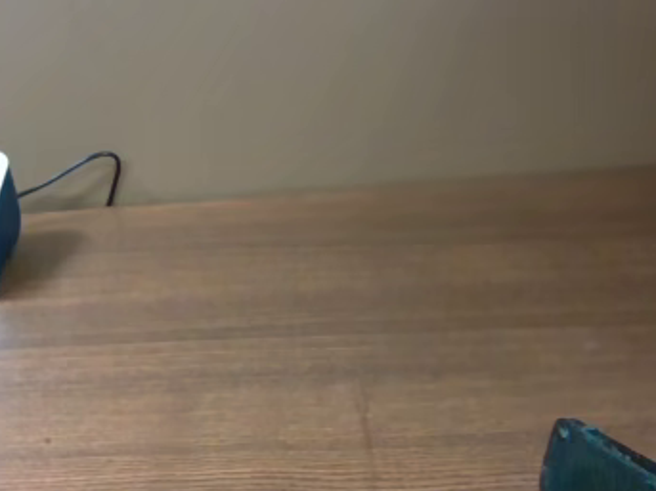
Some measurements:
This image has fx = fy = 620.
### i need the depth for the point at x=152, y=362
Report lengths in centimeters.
39.8cm

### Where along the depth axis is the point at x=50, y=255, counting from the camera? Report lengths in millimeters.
524mm

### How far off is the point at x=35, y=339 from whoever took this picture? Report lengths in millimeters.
418mm

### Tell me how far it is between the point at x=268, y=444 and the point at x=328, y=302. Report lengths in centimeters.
14.0cm

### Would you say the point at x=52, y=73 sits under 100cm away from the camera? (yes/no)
Yes

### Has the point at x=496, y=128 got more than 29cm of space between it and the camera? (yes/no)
Yes

